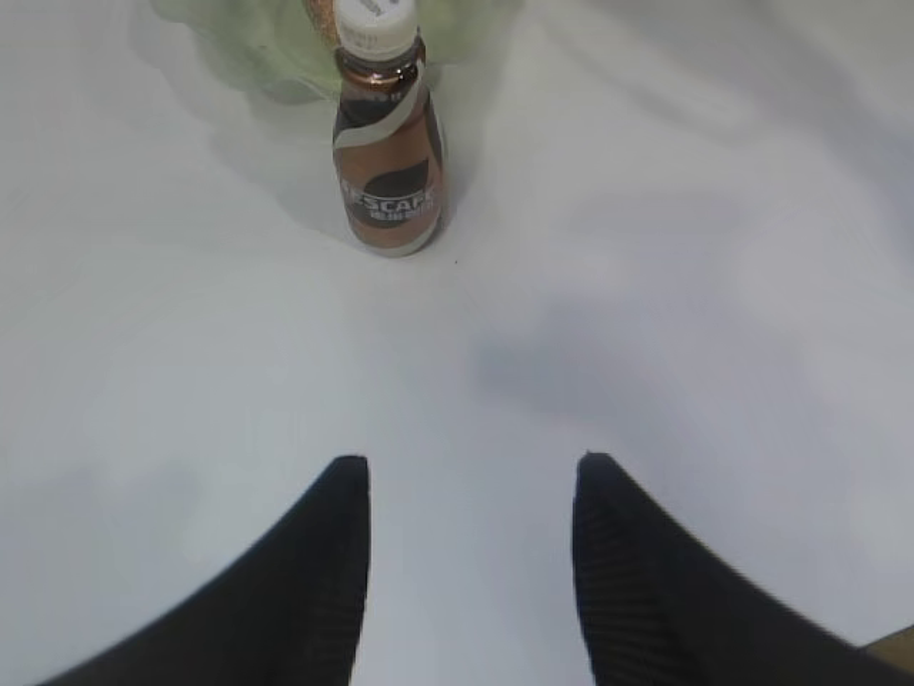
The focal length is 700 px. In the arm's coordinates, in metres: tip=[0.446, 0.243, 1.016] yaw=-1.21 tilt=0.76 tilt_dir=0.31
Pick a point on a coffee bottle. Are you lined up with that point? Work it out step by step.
Coffee bottle: pixel (386, 143)
Where the gripper would land if lowered straight down: (441, 576)
Error right in the image ≈ -0.029 m
Error up in the image ≈ 0.177 m
Image right, in the arm's axes = (cos(yaw), sin(yaw)) = (cos(-1.21), sin(-1.21)) = (0.353, -0.936)
Image up, in the arm's axes = (-sin(yaw), cos(yaw)) = (0.936, 0.353)
Move = error right × image right + error up × image up = -0.029 × (0.353, -0.936) + 0.177 × (0.936, 0.353) = (0.155, 0.090) m
Target = tip + move = (0.446, 0.243) + (0.155, 0.090) = (0.601, 0.333) m
Length of the move = √(0.155² + 0.090²) = 0.179 m
Lined up (within 0.02 m)? 0.179 ≥ 0.02, so no
